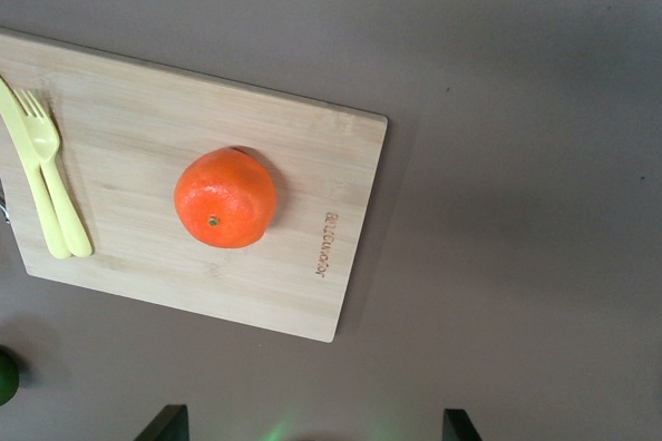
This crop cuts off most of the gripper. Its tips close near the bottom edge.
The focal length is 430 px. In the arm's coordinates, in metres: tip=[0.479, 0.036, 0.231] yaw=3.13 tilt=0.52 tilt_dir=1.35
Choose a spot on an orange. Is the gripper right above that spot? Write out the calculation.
Orange: pixel (224, 194)
Spot straight below the gripper: (362, 189)
Gap right in the image ≈ -0.093 m
Gap up in the image ≈ 0.017 m
Image right, in the arm's axes = (cos(yaw), sin(yaw)) = (cos(3.13), sin(3.13)) = (-1.000, 0.012)
Image up, in the arm's axes = (-sin(yaw), cos(yaw)) = (-0.012, -1.000)
Move = gap right · image right + gap up · image up = -0.093 · (-1.000, 0.012) + 0.017 · (-0.012, -1.000) = (0.093, -0.018) m
Goal = tip + move = (0.479, 0.036) + (0.093, -0.018) = (0.572, 0.018) m
Distance to move = √(0.093² + (-0.018)²) = 0.095 m
Lined up (within 0.02 m)? 0.095 ≥ 0.02, so no
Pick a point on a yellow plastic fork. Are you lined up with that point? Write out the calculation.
Yellow plastic fork: pixel (41, 129)
Spot straight below the gripper: (362, 189)
Gap right in the image ≈ -0.256 m
Gap up in the image ≈ 0.048 m
Image right, in the arm's axes = (cos(yaw), sin(yaw)) = (cos(3.13), sin(3.13)) = (-1.000, 0.012)
Image up, in the arm's axes = (-sin(yaw), cos(yaw)) = (-0.012, -1.000)
Move = gap right · image right + gap up · image up = -0.256 · (-1.000, 0.012) + 0.048 · (-0.012, -1.000) = (0.255, -0.051) m
Goal = tip + move = (0.479, 0.036) + (0.255, -0.051) = (0.734, -0.015) m
Distance to move = √(0.255² + (-0.051)²) = 0.260 m
Lined up (within 0.02 m)? 0.260 ≥ 0.02, so no
